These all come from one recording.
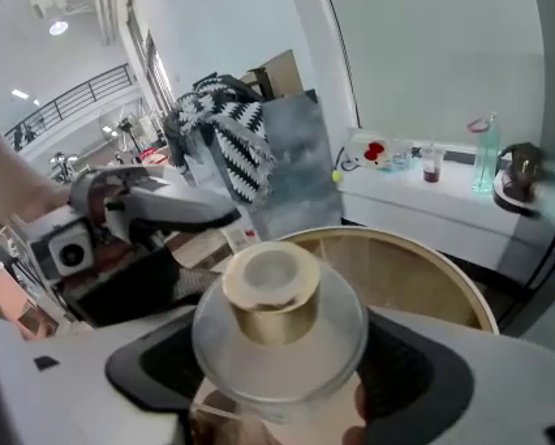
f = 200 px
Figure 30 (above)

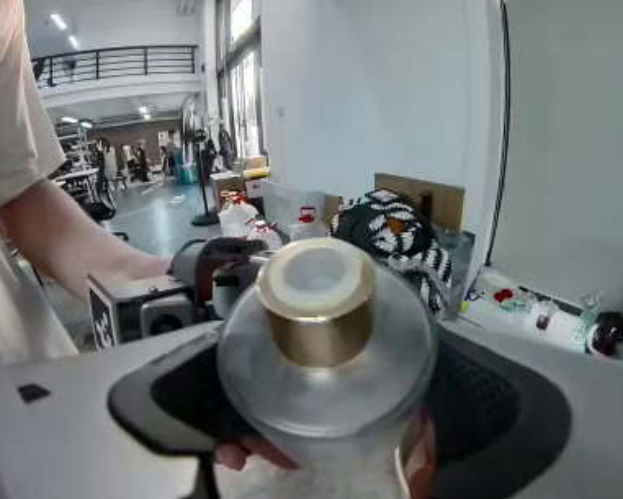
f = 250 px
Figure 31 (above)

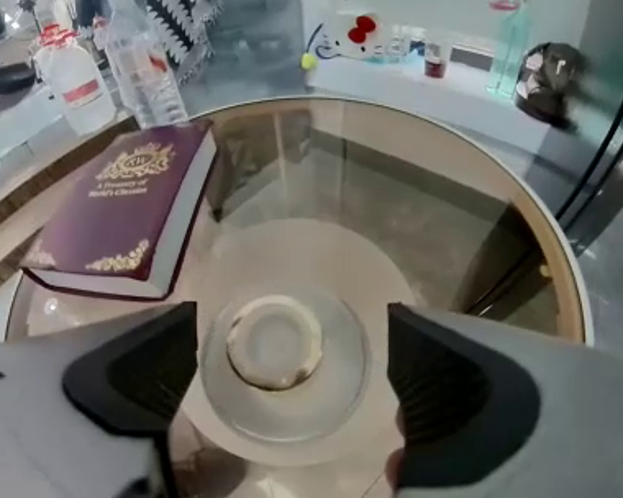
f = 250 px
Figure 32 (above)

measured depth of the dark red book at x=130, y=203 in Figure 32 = 185 mm
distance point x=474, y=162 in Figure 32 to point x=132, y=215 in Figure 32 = 408 mm
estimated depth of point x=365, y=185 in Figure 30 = 864 mm
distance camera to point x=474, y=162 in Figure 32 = 300 mm
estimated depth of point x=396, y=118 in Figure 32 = 355 mm
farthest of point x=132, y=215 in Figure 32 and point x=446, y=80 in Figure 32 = point x=446, y=80 in Figure 32
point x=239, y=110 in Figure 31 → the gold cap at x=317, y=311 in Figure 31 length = 5132 mm
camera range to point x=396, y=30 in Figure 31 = 1005 mm
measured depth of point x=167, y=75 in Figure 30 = 2119 mm
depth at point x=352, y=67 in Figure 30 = 747 mm
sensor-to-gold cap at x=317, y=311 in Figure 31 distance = 70 mm
